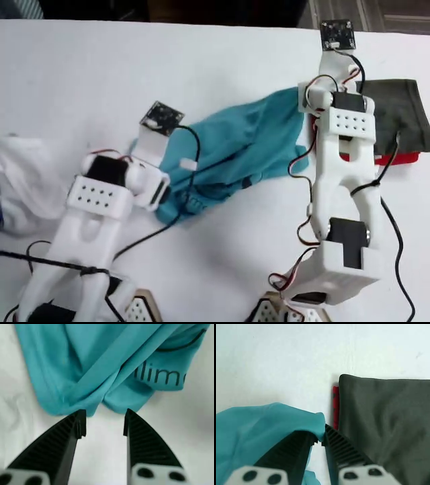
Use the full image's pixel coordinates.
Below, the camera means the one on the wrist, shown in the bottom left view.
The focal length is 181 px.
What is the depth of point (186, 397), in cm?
19.0
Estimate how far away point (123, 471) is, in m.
0.208
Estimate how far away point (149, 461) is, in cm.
8.2
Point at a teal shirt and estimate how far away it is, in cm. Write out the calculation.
Location: (98, 345)
Edges: (23, 354), (194, 354)
Size in the image = 194 - 23 = 171 px
Physical size ≈ 17.4 cm
Distance from the camera = focal length × physical size / size in the image = 181 × 17.4 / 171 = 18.4 cm
